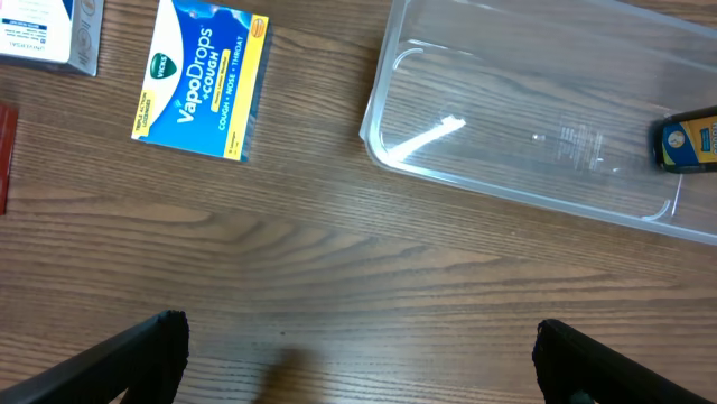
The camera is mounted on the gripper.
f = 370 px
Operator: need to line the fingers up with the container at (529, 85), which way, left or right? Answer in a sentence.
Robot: Relative to the end effector, the container at (529, 85) falls on the right.
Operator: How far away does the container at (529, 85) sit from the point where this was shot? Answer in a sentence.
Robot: Looking through the camera, the container at (529, 85) is about 324 mm away.
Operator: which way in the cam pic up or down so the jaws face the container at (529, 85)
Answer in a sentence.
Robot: The gripper, to aim squarely at the container at (529, 85), must move in the image up.
